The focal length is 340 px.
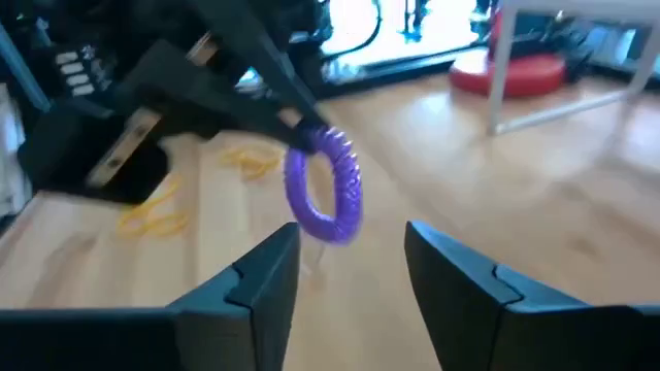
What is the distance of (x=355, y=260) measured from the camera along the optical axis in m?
0.24

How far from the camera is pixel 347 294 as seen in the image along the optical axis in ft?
0.71

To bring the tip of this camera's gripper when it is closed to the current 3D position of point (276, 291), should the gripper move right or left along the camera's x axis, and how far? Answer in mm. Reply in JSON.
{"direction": "left", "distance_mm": 22}

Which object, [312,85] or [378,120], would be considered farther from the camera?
[312,85]

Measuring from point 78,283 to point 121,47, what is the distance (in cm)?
19.6

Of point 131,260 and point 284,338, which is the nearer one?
point 284,338

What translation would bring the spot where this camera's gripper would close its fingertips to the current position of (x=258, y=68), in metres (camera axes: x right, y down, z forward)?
(-0.040, -0.066, 0.029)

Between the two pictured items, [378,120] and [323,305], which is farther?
[378,120]

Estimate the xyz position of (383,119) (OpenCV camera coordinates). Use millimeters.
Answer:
(69, -83, 429)

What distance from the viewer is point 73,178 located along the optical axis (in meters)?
0.15

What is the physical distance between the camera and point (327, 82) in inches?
19.69

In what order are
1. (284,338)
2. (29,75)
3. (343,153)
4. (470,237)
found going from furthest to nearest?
1. (29,75)
2. (470,237)
3. (343,153)
4. (284,338)

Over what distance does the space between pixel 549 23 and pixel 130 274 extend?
0.59 m

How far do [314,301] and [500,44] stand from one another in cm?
29.0

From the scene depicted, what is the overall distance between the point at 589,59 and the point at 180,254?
0.55 metres

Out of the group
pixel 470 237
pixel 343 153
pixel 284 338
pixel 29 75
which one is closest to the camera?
pixel 284 338

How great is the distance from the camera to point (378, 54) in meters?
0.59

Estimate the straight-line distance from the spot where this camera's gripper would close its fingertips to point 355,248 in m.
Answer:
0.14

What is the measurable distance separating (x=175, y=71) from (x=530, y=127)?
14.36 inches

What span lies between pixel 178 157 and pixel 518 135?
0.39 meters

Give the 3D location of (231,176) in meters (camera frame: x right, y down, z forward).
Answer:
(-0.103, -0.008, 0.357)

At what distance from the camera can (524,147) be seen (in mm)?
333

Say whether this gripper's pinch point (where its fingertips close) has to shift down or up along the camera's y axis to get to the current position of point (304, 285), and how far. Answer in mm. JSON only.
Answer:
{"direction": "down", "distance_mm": 50}

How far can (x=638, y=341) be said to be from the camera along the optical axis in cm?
3.6

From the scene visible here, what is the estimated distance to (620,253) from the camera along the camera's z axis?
218mm

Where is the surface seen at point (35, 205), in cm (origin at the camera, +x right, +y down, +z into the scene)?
(-31.4, 2.3, 35.6)

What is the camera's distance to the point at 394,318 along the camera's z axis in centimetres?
19.9
